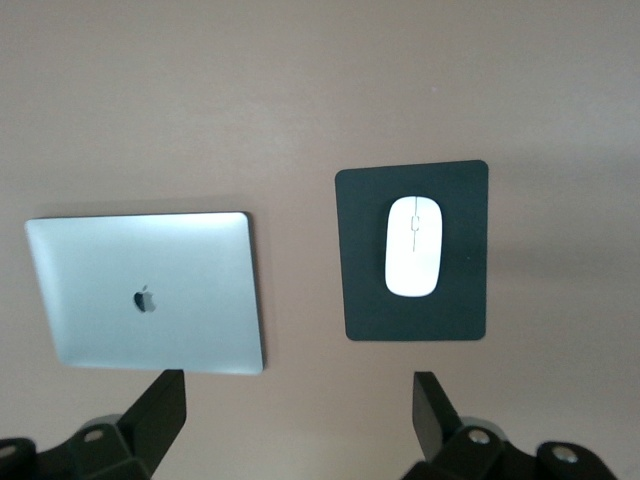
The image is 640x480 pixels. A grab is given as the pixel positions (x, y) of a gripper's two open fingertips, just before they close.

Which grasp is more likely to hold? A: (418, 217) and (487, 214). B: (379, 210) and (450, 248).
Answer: B

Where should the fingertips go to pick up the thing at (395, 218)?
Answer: [[377, 243], [447, 246]]

